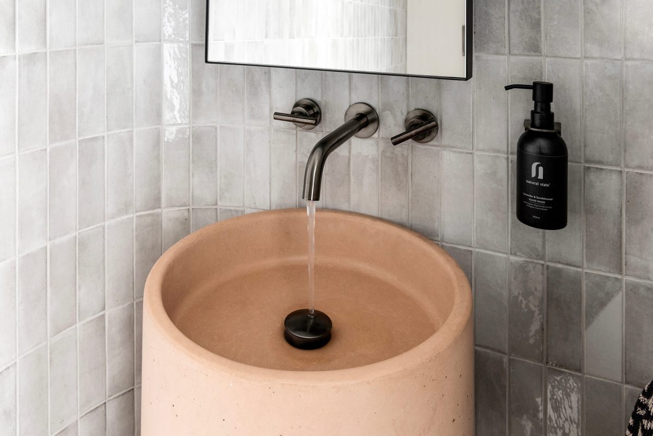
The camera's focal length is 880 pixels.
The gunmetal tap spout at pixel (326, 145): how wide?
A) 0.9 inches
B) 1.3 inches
A
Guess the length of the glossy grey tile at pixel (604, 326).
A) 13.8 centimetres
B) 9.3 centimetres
A
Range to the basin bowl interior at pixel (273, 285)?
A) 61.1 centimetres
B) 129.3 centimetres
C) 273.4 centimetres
B
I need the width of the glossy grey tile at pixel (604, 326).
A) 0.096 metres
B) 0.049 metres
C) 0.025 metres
B
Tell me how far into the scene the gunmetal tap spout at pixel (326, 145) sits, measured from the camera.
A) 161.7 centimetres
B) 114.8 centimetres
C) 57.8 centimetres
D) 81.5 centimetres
B
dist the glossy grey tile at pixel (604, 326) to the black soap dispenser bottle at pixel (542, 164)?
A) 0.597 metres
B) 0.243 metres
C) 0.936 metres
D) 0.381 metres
B
